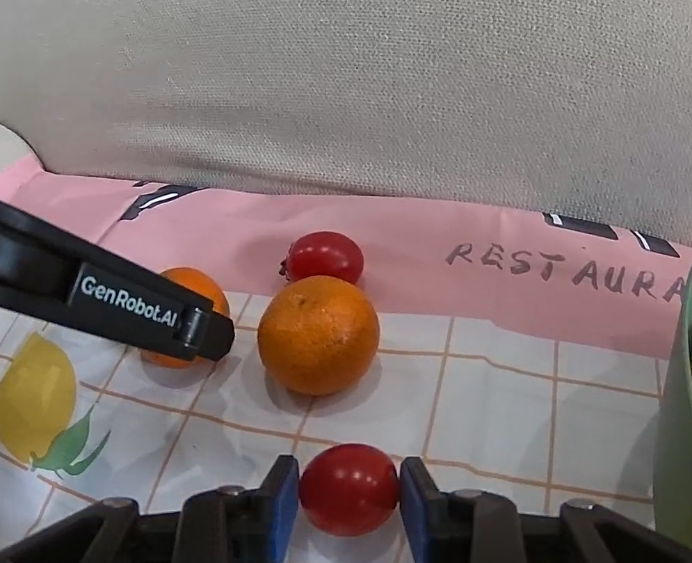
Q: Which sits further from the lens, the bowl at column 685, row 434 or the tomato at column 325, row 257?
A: tomato
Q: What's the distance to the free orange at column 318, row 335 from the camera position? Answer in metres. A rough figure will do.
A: 0.19
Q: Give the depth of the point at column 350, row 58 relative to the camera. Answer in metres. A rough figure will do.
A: 0.30
